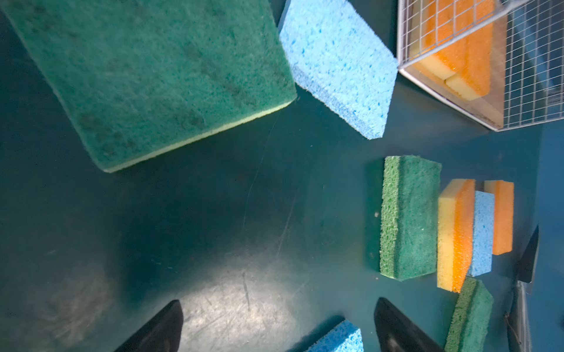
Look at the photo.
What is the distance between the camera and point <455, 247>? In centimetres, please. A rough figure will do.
Close to 21 cm.

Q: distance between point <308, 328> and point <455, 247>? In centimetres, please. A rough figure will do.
It's about 18 cm.

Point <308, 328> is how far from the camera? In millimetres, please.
159 mm.

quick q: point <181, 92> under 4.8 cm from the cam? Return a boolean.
false

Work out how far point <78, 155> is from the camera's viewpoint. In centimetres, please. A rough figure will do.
9 cm, roughly.

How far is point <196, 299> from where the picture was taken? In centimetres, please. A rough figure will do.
Roughly 12 cm from the viewpoint.

